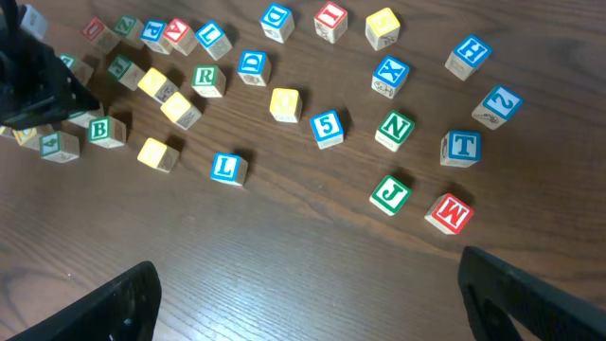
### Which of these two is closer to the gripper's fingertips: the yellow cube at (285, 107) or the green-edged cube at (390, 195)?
green-edged cube

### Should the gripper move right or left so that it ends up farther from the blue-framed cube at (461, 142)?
left

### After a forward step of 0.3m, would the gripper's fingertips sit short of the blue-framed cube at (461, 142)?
Nope.

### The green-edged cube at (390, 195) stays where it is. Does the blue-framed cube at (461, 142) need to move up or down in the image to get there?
down

